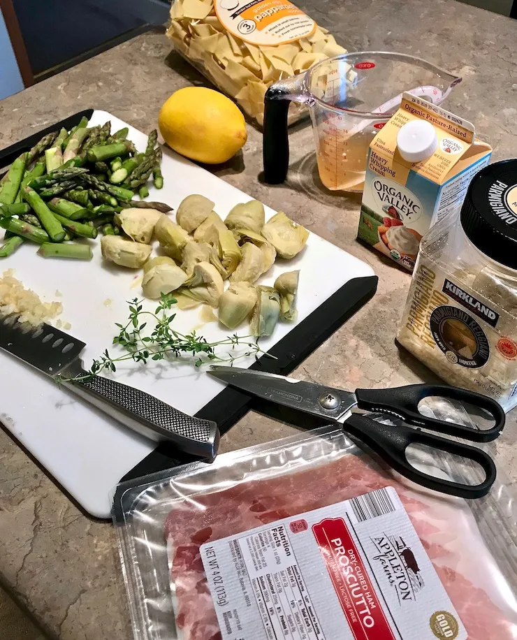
Estimate the camera's range to the yellow lemon. Use centimetres.
~76.1 cm
Can you tell how far the glass measuring cup is from the camera, in centimetres?
~71.6 cm
What's the camera depth reading for the heavy whipping cream carton, in centimetres?
~63.2 cm
